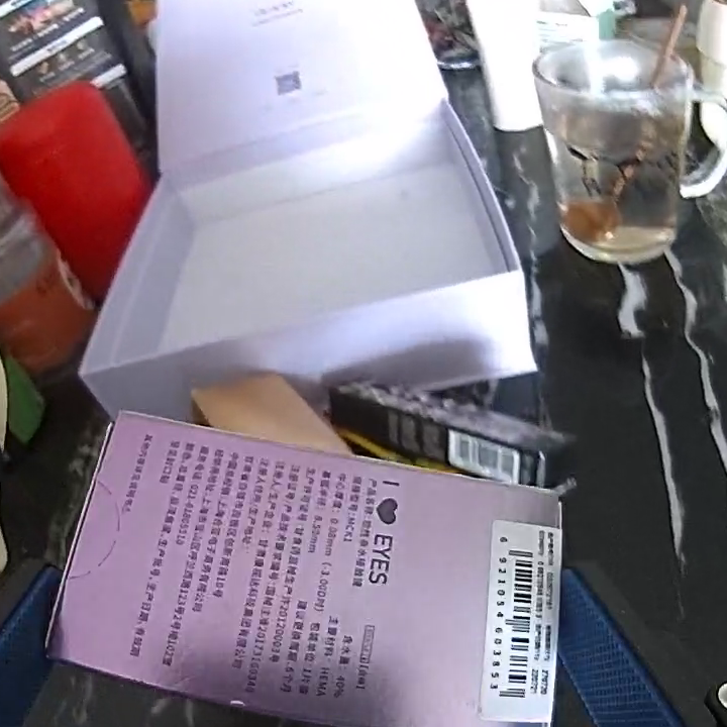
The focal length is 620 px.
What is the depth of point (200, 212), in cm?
47.4
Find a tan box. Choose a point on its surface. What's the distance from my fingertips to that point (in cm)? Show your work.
Where the fingertips would meet: at (316, 557), depth ~ 12.9 cm
Tan box: at (265, 410), depth ~ 26.5 cm
Ahead = object depth - fingertip depth = 26.5 - 12.9 = 13.6 cm
Right of the fingertips ~ -2.1 cm
Down from the fingertips ~ -2.6 cm
Distance = sqrt(ahead**2 + right**2 + down**2) = sqrt(13.6**2 + (-2.1)**2 + (-2.6)**2) = 14.0 cm
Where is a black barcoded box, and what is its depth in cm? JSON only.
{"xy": [446, 435], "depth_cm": 22.8}
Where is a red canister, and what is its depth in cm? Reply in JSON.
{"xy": [73, 183], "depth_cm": 39.0}
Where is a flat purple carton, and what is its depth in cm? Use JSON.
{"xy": [305, 577], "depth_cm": 10.3}
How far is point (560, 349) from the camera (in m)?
0.29
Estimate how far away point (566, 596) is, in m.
0.10
